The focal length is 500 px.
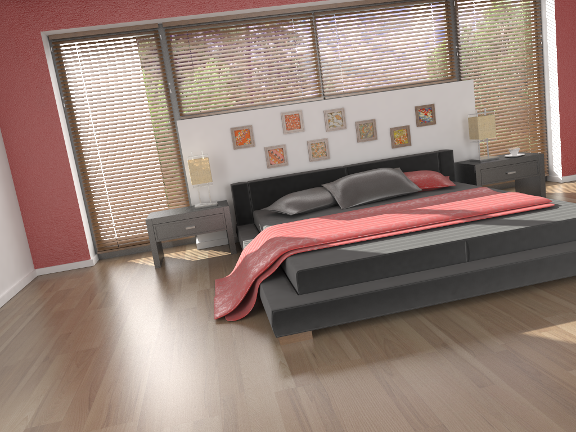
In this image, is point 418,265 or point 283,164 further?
point 283,164

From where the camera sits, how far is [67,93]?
4.57m

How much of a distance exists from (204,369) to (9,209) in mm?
2895

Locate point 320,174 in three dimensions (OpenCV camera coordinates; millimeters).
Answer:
(298, -381, 4600)

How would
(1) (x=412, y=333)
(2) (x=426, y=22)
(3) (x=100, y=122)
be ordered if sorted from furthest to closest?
(2) (x=426, y=22)
(3) (x=100, y=122)
(1) (x=412, y=333)

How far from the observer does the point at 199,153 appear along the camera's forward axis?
4.57 m

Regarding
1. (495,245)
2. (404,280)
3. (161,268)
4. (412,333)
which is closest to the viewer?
(412,333)

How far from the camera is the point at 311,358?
2229 mm

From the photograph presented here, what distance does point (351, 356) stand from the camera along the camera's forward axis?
2.19m

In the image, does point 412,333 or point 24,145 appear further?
point 24,145

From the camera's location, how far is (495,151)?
5376 millimetres

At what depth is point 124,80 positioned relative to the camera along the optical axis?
15.1 feet

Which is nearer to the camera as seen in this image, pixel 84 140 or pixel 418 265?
pixel 418 265

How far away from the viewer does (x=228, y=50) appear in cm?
474

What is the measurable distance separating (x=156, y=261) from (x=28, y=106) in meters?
1.78

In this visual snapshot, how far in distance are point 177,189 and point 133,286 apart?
4.44 feet

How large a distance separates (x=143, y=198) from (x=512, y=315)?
3.53 m

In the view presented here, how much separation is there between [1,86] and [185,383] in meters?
3.46

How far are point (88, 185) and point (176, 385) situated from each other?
10.1 feet

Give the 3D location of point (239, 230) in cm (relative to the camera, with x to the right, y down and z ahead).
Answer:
(-42, 13, 432)

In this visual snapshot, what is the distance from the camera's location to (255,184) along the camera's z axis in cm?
451

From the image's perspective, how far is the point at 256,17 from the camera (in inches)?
187

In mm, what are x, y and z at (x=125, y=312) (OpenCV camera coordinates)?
(-1047, 620, 3207)
